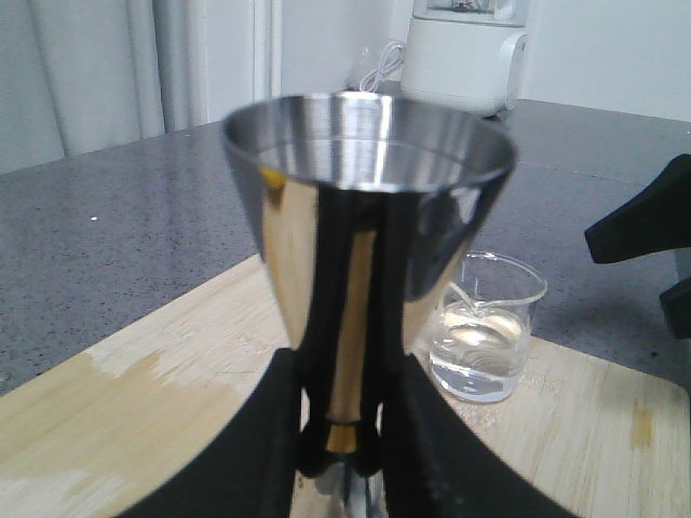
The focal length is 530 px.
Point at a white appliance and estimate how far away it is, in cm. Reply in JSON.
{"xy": [466, 43], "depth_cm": 93.0}
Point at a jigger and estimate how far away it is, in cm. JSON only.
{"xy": [368, 189], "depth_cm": 6.4}
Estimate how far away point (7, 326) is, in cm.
32.1
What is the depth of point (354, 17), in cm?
111.4
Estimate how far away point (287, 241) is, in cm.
7.4
